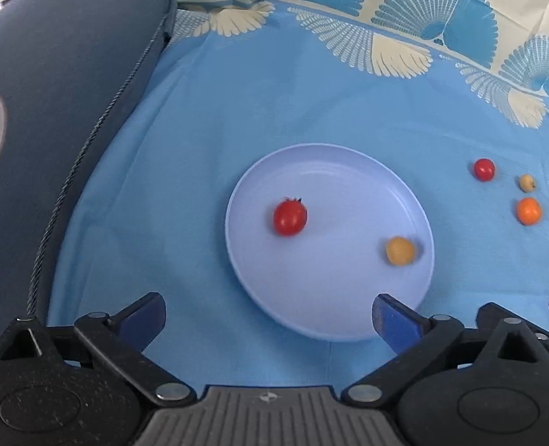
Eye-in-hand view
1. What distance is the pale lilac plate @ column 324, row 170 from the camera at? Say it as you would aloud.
Thirty-three centimetres
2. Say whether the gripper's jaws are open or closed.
The gripper's jaws are open, spread wide apart.
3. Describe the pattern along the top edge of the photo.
It has fan-shaped designs with radiating lines in white, cream and blue.
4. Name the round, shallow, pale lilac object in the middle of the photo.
A plate
